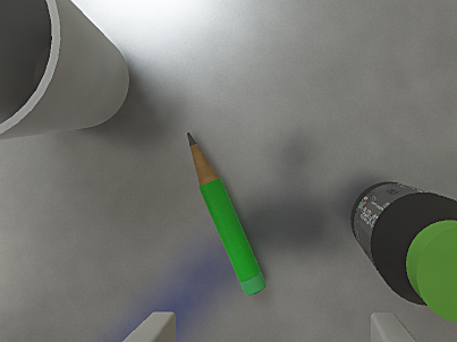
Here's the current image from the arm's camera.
Is it an upward or downward move in the gripper's image to point at the marker? Return JSON.
Answer: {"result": "up"}
Which way must you shift to be aligned with the cup: left or right? Return JSON.
Answer: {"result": "left"}
Robot, how far forward along the approach axis is the cup from your fingertips, in inches? Return JSON.
Answer: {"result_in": 2.2}
